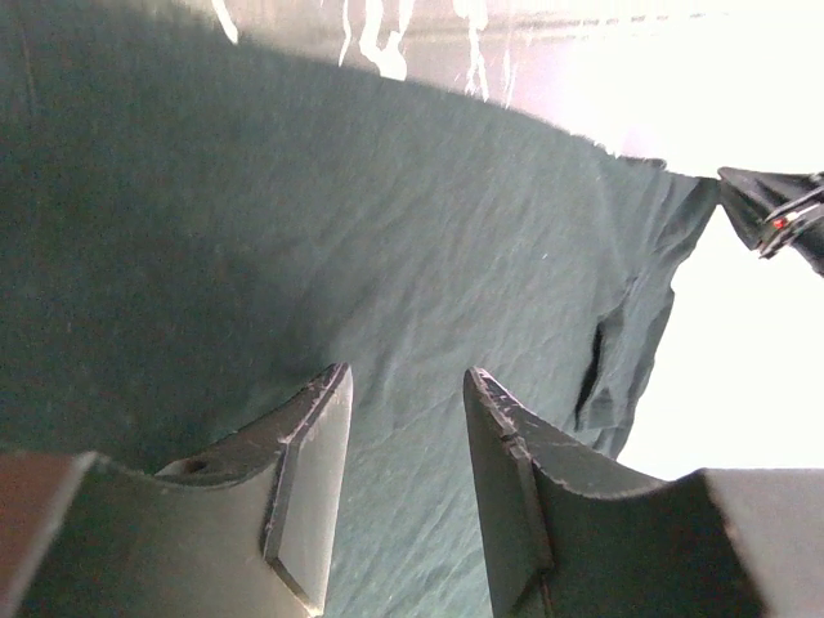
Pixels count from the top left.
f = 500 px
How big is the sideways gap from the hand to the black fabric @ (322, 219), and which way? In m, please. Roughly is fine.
0.02 to the left
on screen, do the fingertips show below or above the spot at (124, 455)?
above
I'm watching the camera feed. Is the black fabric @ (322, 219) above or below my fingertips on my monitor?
above
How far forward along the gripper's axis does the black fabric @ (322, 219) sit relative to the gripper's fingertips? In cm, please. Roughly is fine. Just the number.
2
